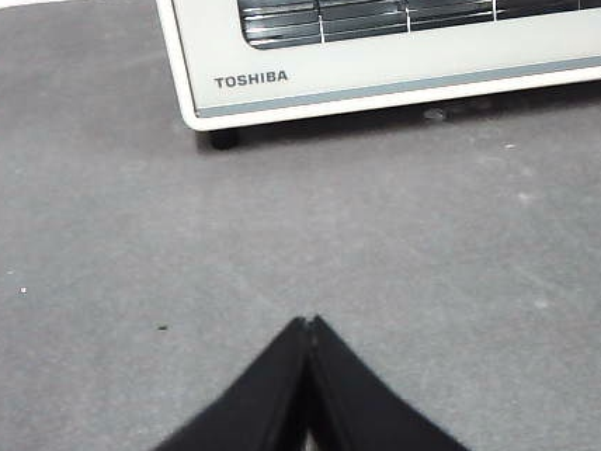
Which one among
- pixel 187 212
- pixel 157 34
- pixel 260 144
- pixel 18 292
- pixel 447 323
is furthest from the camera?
pixel 157 34

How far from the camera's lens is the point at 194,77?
0.362 m

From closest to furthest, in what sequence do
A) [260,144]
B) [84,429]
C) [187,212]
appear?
[84,429] → [187,212] → [260,144]

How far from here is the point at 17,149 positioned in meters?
0.433

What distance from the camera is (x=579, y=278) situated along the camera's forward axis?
0.289 meters

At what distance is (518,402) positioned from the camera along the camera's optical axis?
240 mm

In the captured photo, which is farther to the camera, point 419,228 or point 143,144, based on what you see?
point 143,144

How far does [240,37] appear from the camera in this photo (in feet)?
1.145

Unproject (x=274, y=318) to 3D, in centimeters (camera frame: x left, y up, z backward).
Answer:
(1.2, -4.1, -28.6)

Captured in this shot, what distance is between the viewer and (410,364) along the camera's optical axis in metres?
0.258

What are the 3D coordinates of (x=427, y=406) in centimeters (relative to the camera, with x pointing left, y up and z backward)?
(-4.8, -6.8, -24.2)

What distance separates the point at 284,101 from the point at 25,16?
16.78 inches

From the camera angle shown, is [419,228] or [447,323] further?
[419,228]

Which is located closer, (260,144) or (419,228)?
(419,228)

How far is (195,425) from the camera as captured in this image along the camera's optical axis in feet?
0.292

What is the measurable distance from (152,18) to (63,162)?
0.269m

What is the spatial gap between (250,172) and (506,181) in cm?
14.8

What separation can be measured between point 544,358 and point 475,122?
0.195 metres

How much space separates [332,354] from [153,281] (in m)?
0.216

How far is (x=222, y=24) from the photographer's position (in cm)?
34.4

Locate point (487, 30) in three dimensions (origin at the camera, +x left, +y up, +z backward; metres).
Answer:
(-0.107, 0.112, -0.362)

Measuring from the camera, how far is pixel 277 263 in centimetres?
31.6

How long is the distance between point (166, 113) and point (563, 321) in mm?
305
